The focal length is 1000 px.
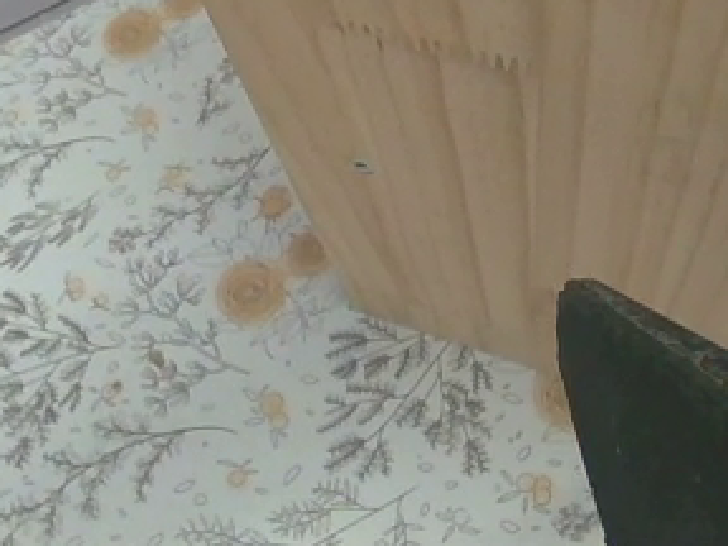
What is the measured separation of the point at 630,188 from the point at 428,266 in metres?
0.149

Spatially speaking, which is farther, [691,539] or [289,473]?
[289,473]

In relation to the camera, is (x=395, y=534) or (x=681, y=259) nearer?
(x=681, y=259)

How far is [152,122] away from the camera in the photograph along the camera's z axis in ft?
2.015

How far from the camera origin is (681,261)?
0.332 metres

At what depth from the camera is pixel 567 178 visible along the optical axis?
0.303 m

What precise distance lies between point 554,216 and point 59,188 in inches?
14.77

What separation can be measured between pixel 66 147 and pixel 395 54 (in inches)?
15.82

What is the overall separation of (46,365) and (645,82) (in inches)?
16.78

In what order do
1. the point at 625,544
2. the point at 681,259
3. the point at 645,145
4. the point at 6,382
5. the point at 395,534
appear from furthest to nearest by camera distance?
the point at 6,382, the point at 395,534, the point at 681,259, the point at 645,145, the point at 625,544

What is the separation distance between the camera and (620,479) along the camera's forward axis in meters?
0.134

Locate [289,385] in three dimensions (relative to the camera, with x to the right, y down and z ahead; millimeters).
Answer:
(-41, 60, 546)

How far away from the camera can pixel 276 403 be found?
544mm

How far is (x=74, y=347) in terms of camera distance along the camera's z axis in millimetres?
570

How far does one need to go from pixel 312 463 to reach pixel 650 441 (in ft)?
1.379

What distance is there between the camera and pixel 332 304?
0.558 metres

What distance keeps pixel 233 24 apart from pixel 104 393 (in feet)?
1.070

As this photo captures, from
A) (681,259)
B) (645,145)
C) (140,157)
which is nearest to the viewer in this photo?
(645,145)

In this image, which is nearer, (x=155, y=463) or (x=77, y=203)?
(x=155, y=463)

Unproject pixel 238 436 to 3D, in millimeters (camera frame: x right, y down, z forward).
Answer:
(-68, 87, 541)

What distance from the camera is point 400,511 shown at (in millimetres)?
517

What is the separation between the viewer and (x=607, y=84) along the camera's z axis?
0.808ft

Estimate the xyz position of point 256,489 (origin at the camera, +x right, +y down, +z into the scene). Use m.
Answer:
(-0.057, 0.112, 0.530)
